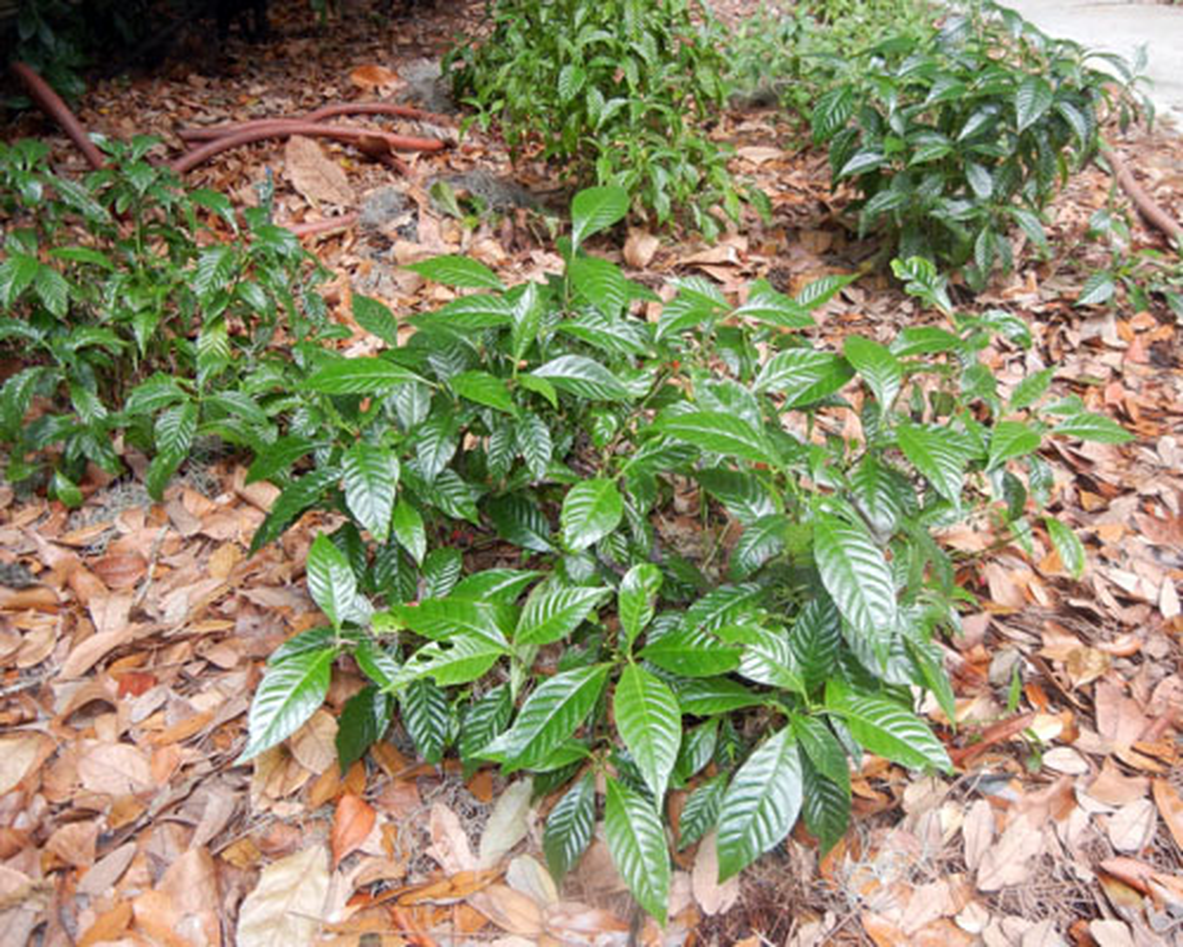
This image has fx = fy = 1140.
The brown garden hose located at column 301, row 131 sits 2148 mm from the camera.
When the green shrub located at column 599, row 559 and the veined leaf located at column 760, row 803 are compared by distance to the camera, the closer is the veined leaf.
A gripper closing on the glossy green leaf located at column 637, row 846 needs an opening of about 45 mm.
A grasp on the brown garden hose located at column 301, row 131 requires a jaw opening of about 22 mm.
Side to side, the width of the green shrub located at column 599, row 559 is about 765 mm.
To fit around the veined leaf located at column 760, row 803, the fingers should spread 63 mm.
